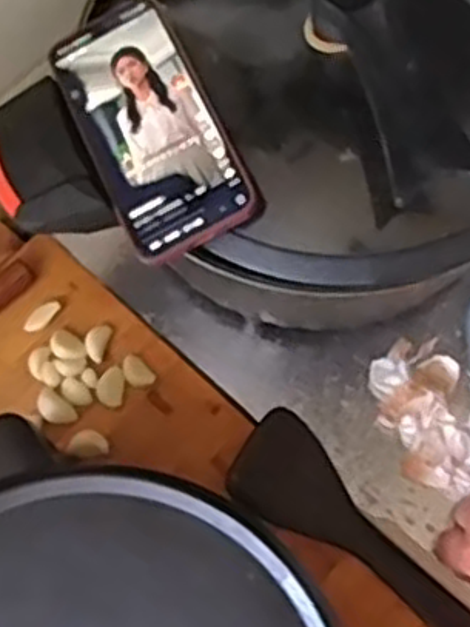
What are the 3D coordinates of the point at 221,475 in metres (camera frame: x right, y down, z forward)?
(-0.010, 0.112, 0.637)

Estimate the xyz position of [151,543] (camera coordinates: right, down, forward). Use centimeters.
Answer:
(-4.6, 12.6, 50.5)

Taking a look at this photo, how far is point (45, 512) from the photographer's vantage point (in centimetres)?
51.1

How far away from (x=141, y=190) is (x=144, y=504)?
181 millimetres

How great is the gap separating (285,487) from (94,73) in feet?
0.983

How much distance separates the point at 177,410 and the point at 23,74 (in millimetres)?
269

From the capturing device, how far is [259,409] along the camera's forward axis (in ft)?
2.132

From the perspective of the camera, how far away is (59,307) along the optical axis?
675 millimetres

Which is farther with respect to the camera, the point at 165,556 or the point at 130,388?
the point at 130,388

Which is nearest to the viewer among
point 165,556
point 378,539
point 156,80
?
point 165,556

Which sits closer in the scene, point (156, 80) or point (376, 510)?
point (156, 80)

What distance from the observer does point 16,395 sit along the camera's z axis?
65.9cm

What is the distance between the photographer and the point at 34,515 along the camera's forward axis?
0.510 meters

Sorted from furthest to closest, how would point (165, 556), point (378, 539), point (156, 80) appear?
1. point (378, 539)
2. point (156, 80)
3. point (165, 556)

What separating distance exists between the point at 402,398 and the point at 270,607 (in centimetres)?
20.1

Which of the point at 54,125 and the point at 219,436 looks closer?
the point at 54,125

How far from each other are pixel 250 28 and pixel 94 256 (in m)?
0.204

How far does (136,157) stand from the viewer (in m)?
0.544

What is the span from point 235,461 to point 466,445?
15.9 centimetres

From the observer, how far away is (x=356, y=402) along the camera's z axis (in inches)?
25.68

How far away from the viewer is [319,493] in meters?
0.627

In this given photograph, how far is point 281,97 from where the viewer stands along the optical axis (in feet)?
2.146

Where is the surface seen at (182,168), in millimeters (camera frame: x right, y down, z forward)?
(-31, -85, 536)
